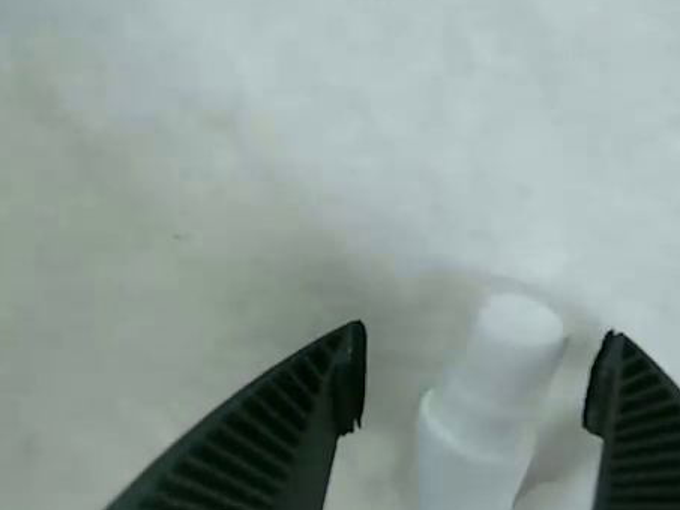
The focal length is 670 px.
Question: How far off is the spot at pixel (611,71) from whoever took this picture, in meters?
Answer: 0.112 meters.

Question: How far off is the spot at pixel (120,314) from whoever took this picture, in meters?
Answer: 0.144 meters.

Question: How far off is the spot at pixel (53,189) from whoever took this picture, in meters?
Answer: 0.136 meters.

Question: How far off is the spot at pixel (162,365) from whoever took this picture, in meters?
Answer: 0.147 meters.

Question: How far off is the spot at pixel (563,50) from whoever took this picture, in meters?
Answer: 0.112 meters.

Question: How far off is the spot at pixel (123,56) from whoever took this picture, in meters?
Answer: 0.124 meters.

